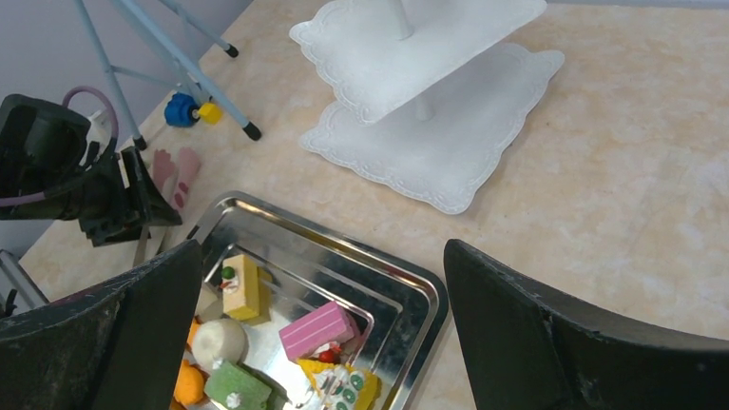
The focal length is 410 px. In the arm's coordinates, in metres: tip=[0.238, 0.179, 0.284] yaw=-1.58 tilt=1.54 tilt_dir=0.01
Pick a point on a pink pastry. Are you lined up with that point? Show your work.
Pink pastry: at (326, 325)
Going straight down, the gripper lands at: (439, 401)
Gap right in the picture ≈ -0.092 m
Gap up in the picture ≈ 0.067 m
Picture right, in the arm's axes = (cos(yaw), sin(yaw)) = (cos(-1.58), sin(-1.58)) = (-0.009, -1.000)
Picture up, in the arm's axes = (-sin(yaw), cos(yaw)) = (1.000, -0.009)
Move = gap right × picture right + gap up × picture up = -0.092 × (-0.009, -1.000) + 0.067 × (1.000, -0.009) = (0.068, 0.091) m
Target = tip + move = (0.238, 0.179) + (0.068, 0.091) = (0.306, 0.270) m
Length of the move = √(0.068² + 0.091²) = 0.114 m
Lined up (within 0.02 m)? 0.114 ≥ 0.02, so no
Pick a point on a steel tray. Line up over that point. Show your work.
Steel tray: at (323, 266)
Going straight down, the gripper lands at: (439, 401)
Gap right in the picture ≈ -0.105 m
Gap up in the picture ≈ 0.145 m
Picture right, in the arm's axes = (cos(yaw), sin(yaw)) = (cos(-1.58), sin(-1.58)) = (-0.009, -1.000)
Picture up, in the arm's axes = (-sin(yaw), cos(yaw)) = (1.000, -0.009)
Move = gap right × picture right + gap up × picture up = -0.105 × (-0.009, -1.000) + 0.145 × (1.000, -0.009) = (0.146, 0.104) m
Target = tip + move = (0.238, 0.179) + (0.146, 0.104) = (0.384, 0.283) m
Length of the move = √(0.146² + 0.104²) = 0.179 m
Already lined up (within 0.02 m)? 0.179 ≥ 0.02, so no
